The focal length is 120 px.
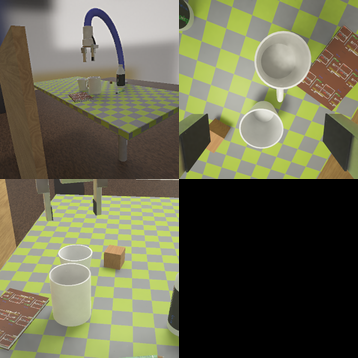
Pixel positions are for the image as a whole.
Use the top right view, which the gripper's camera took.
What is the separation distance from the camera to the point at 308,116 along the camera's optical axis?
329 millimetres

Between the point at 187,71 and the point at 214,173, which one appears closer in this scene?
the point at 187,71

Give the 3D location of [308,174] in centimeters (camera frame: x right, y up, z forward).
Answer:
(12.4, -26.4, 37.3)

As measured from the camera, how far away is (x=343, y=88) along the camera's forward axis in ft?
0.987

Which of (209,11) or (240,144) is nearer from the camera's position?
(209,11)

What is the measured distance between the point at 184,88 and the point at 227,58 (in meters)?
0.142

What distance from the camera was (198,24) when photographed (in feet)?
0.921

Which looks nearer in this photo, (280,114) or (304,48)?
(304,48)

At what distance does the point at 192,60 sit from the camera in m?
0.299

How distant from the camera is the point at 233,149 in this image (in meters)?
0.356

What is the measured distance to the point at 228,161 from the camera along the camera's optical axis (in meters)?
0.366

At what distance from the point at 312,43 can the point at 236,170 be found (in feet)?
1.390

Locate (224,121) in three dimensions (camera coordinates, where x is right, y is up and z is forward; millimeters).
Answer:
(-122, -90, 336)

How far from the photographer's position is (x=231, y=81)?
0.310 meters

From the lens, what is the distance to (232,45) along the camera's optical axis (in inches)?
11.43

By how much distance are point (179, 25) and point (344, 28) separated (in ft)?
1.174

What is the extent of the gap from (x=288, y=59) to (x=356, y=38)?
6.28 inches
